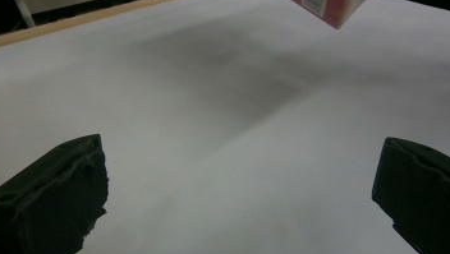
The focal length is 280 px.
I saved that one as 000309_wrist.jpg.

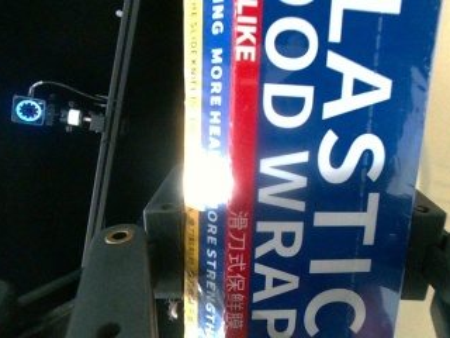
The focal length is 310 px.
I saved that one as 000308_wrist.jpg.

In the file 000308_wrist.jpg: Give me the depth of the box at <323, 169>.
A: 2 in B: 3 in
B
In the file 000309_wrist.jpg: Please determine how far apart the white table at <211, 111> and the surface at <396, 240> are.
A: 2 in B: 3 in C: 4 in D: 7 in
D
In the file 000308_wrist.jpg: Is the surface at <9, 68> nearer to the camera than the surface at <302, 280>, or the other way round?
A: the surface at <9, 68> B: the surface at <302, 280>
B
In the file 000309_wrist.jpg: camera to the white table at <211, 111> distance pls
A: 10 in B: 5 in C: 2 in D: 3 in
A
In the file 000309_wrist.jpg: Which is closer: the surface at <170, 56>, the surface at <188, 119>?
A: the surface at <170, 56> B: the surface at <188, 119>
B
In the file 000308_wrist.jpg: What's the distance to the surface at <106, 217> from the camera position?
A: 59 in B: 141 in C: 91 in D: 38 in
D
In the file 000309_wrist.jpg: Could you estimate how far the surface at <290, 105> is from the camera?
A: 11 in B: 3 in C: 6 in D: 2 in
A
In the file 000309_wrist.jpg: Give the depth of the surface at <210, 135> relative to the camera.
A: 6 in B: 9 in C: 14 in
B
